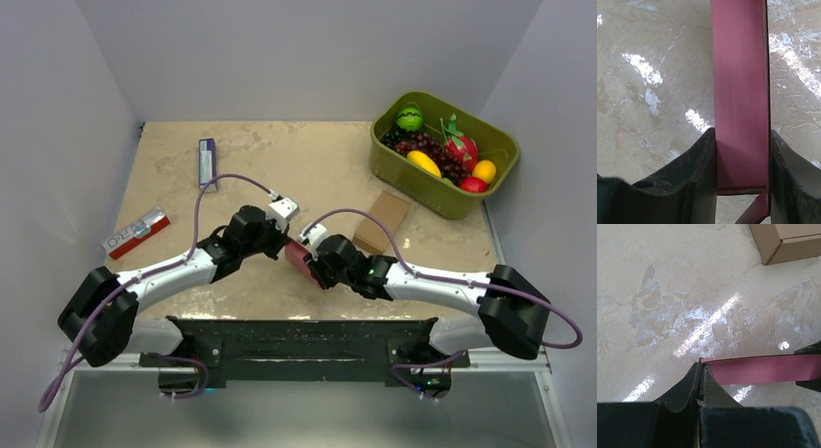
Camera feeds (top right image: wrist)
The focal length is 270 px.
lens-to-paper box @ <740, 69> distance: 12.1 centimeters.
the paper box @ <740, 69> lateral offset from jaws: Left 0.1 centimeters.
